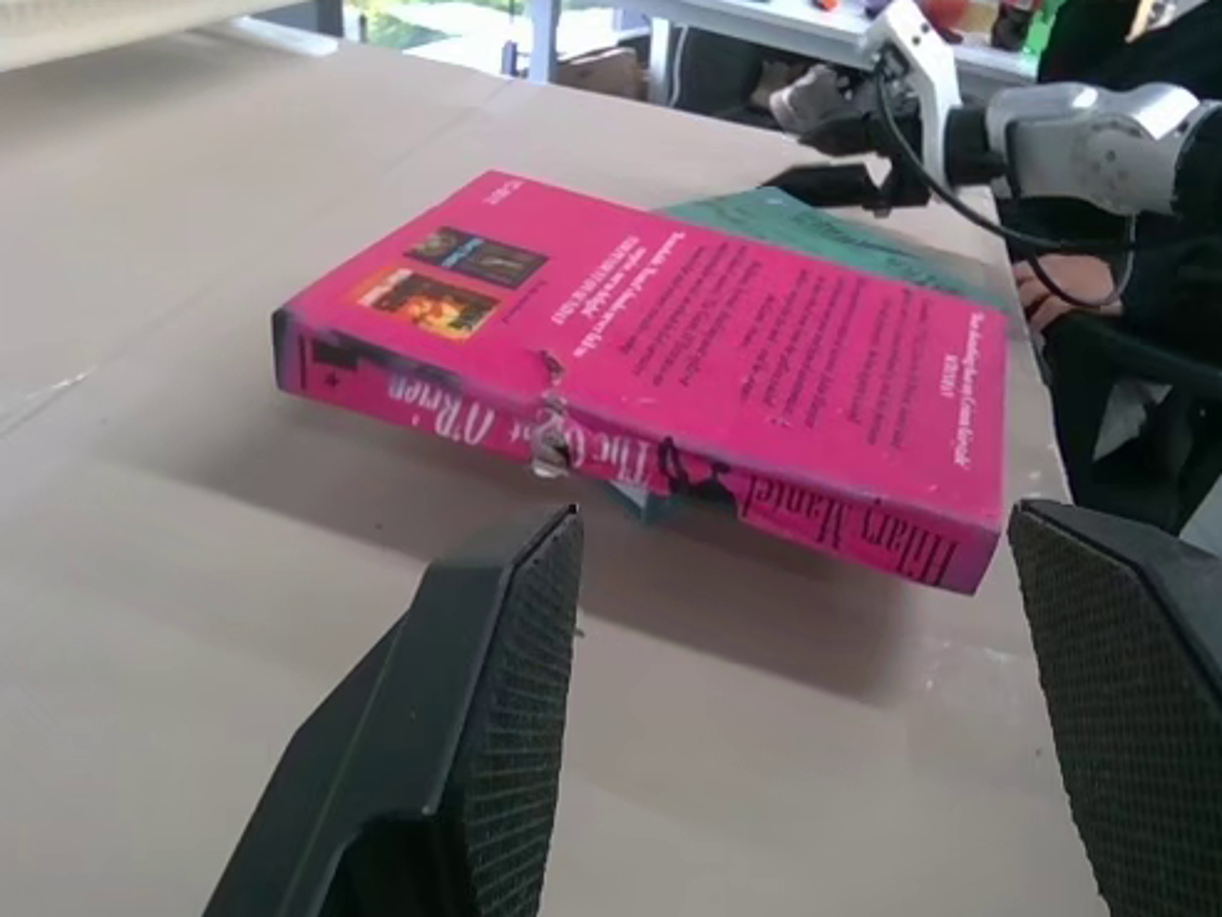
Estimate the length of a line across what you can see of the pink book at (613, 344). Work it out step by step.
Real size ≈ 22.1 cm
Edge pixels: (345, 265), (1003, 459)
Size in pixels = √((1003 − 345)² + (459 − 265)²) = 686 px
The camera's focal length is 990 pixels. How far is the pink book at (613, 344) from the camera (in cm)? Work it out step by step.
Distance = focal length × real size / size in pixels = 990 × 22.1 / 686 = 31.9 cm
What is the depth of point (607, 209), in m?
0.40
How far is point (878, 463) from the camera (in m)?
0.28
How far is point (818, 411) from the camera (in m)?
0.30
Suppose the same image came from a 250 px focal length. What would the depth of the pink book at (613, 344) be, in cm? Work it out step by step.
Distance = focal length × real size / size in pixels = 250 × 22.1 / 686 = 8.1 cm
